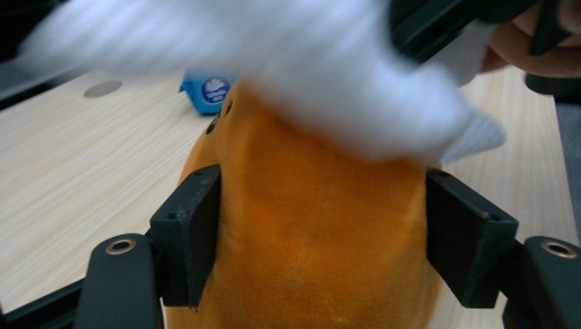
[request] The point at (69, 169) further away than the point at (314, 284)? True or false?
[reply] true
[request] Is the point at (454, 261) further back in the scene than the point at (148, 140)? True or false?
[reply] false
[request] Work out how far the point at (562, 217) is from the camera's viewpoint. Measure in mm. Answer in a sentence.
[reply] I'd estimate 188 millimetres.
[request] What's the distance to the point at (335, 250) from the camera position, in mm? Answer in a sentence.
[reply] That's 75 millimetres.
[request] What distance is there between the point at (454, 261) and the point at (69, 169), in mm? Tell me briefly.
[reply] Looks like 324 millimetres.
